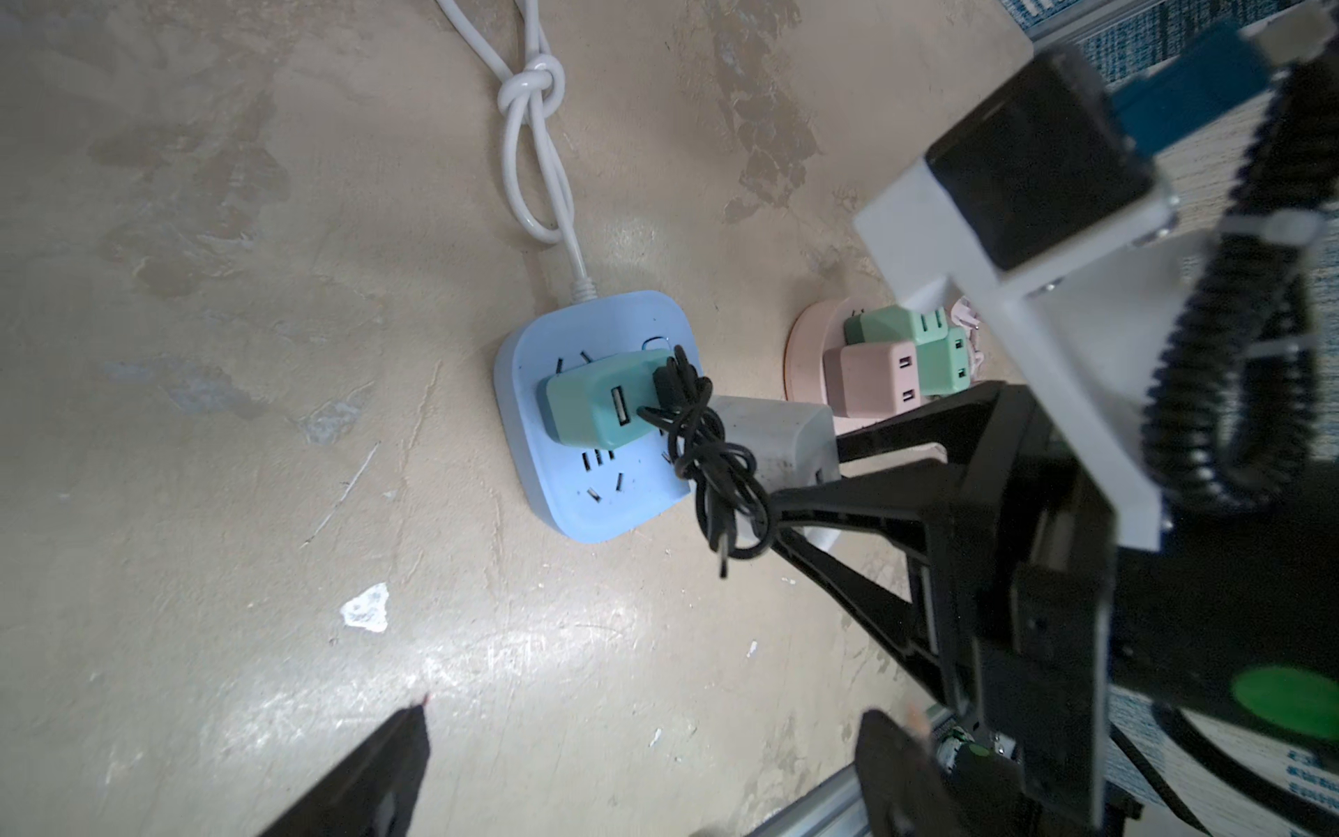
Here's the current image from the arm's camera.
<question>Do you know how wide the teal plug at pixel <593, 396> is?
[a] 2 centimeters
[b] 3 centimeters</question>
<answer>[b] 3 centimeters</answer>
<question>length the teal plug at pixel <593, 396> please
[a] 4 centimeters
[b] 9 centimeters</question>
<answer>[a] 4 centimeters</answer>
<question>How far apart are the teal plug at pixel <593, 396> and the blue square power strip at pixel <597, 492> in real space, point to point?
[a] 3 centimeters
[b] 2 centimeters
[c] 6 centimeters
[d] 10 centimeters</question>
<answer>[c] 6 centimeters</answer>
